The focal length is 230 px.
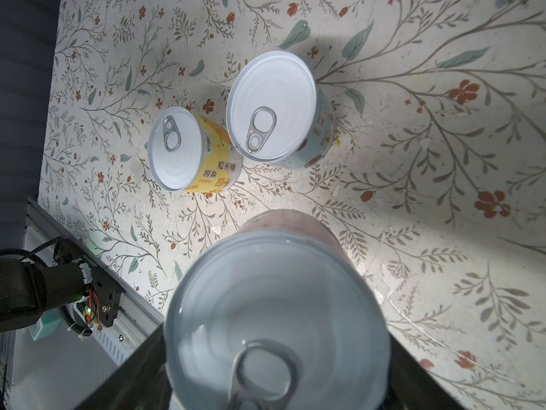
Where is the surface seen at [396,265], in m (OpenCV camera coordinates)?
(0.098, 0.045, 0.185)

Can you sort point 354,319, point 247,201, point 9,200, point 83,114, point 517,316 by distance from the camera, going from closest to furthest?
point 354,319 → point 517,316 → point 247,201 → point 83,114 → point 9,200

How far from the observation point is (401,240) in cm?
18.3

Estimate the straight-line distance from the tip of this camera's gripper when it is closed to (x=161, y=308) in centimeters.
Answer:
28.8

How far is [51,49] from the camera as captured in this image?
497 millimetres

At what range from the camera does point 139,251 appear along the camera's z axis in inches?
13.52

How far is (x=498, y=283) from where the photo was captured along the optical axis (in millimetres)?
156

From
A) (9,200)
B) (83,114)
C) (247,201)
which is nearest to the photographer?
(247,201)

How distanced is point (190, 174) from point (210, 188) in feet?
0.111

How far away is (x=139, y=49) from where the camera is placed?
1.095ft

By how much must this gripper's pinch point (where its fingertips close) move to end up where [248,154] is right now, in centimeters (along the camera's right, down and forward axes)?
(-1.8, -8.6, 8.3)

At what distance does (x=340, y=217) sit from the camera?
8.07 inches

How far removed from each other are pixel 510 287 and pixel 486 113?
110mm

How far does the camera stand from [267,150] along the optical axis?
6.71 inches

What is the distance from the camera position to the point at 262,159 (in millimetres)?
173

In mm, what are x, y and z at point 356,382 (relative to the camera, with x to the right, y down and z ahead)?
(26, 51, 72)

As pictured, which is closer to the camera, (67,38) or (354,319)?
(354,319)

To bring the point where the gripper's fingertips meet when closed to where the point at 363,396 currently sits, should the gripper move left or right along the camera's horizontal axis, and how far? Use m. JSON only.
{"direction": "right", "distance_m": 0.029}

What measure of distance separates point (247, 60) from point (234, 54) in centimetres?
2.2

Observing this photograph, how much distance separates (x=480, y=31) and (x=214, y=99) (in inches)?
9.51

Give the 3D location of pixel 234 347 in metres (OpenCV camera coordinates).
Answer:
(-0.013, 0.045, 0.079)

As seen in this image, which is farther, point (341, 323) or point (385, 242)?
point (385, 242)

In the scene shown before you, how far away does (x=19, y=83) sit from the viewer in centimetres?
47.5

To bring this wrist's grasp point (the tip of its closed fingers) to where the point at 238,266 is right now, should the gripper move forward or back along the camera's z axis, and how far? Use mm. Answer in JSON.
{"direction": "back", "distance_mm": 21}

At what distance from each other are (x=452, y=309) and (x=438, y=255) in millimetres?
37

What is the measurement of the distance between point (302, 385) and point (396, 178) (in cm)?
15.8

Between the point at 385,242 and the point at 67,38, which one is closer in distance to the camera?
the point at 385,242
